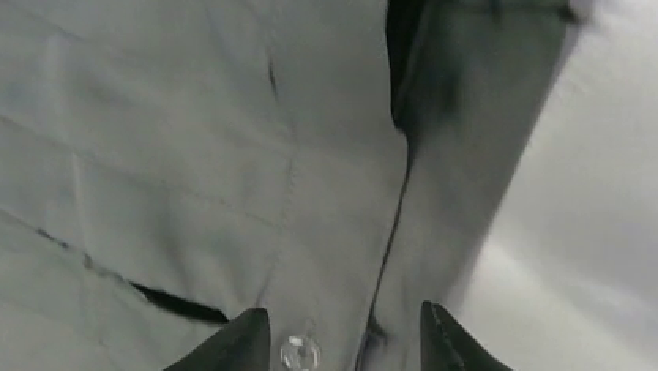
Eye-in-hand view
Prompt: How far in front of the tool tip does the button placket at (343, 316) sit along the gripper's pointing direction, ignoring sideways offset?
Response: 3.9 centimeters.

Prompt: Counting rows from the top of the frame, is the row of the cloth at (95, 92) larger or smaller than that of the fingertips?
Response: Smaller.

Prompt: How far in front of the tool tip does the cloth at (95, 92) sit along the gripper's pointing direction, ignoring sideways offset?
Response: 12.7 centimeters.

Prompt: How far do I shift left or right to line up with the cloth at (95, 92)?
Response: 10.4 centimeters left.

